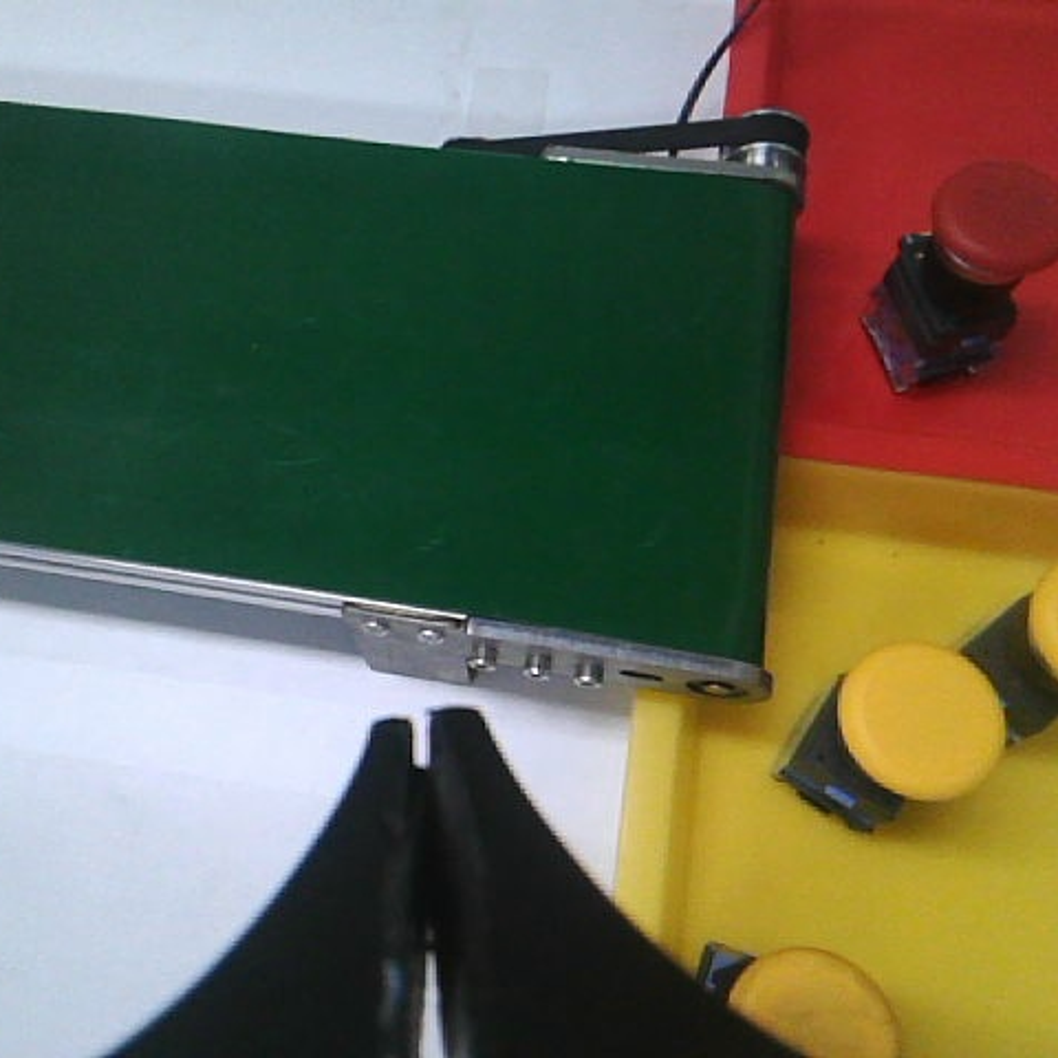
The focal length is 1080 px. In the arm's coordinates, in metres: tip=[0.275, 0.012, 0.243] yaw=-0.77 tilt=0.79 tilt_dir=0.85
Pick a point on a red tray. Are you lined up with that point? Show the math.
Red tray: at (913, 89)
Going straight down, the gripper lands at: (488, 935)
Gap right in the picture: about 0.177 m
Gap up in the picture: about 0.301 m
Picture right, in the arm's axes = (cos(yaw), sin(yaw)) = (cos(-0.77), sin(-0.77)) = (0.718, -0.696)
Picture up, in the arm's axes = (-sin(yaw), cos(yaw)) = (0.696, 0.718)
Move = gap right * picture right + gap up * picture up = 0.177 * (0.718, -0.696) + 0.301 * (0.696, 0.718) = (0.337, 0.093) m
Target = tip + move = (0.275, 0.012) + (0.337, 0.093) = (0.612, 0.105) m
Distance to move = sqrt(0.337^2 + 0.093^2) = 0.350 m
Lined up (within 0.02 m)? 0.350 >= 0.02, so no
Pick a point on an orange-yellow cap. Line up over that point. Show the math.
Orange-yellow cap: at (801, 992)
Going straight down, the gripper lands at: (488, 935)
Gap right in the picture: about 0.070 m
Gap up in the picture: about -0.018 m
Picture right, in the arm's axes = (cos(yaw), sin(yaw)) = (cos(-0.77), sin(-0.77)) = (0.718, -0.696)
Picture up, in the arm's axes = (-sin(yaw), cos(yaw)) = (0.696, 0.718)
Move = gap right * picture right + gap up * picture up = 0.070 * (0.718, -0.696) + (-0.018) * (0.696, 0.718) = (0.038, -0.062) m
Target = tip + move = (0.275, 0.012) + (0.038, -0.062) = (0.313, -0.050) m
Distance to move = sqrt(0.038^2 + (-0.062)^2) = 0.073 m
Lined up before the move (within 0.02 m)? 0.073 >= 0.02, so no
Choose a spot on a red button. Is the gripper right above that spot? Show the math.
Red button: at (1001, 214)
Going straight down, the gripper lands at: (488, 935)
Gap right in the picture: about 0.156 m
Gap up in the picture: about 0.184 m
Picture right, in the arm's axes = (cos(yaw), sin(yaw)) = (cos(-0.77), sin(-0.77)) = (0.718, -0.696)
Picture up, in the arm's axes = (-sin(yaw), cos(yaw)) = (0.696, 0.718)
Move = gap right * picture right + gap up * picture up = 0.156 * (0.718, -0.696) + 0.184 * (0.696, 0.718) = (0.240, 0.024) m
Target = tip + move = (0.275, 0.012) + (0.240, 0.024) = (0.515, 0.036) m
Distance to move = sqrt(0.240^2 + 0.024^2) = 0.241 m
Lined up (within 0.02 m)? 0.241 >= 0.02, so no
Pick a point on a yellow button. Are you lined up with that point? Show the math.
Yellow button: at (918, 706)
Going straight down, the gripper lands at: (488, 935)
Gap right in the picture: about 0.107 m
Gap up in the picture: about 0.045 m
Picture right, in the arm's axes = (cos(yaw), sin(yaw)) = (cos(-0.77), sin(-0.77)) = (0.718, -0.696)
Picture up, in the arm's axes = (-sin(yaw), cos(yaw)) = (0.696, 0.718)
Move = gap right * picture right + gap up * picture up = 0.107 * (0.718, -0.696) + 0.045 * (0.696, 0.718) = (0.108, -0.042) m
Target = tip + move = (0.275, 0.012) + (0.108, -0.042) = (0.383, -0.030) m
Distance to move = sqrt(0.108^2 + (-0.042)^2) = 0.116 m
Lined up (within 0.02 m)? 0.116 >= 0.02, so no
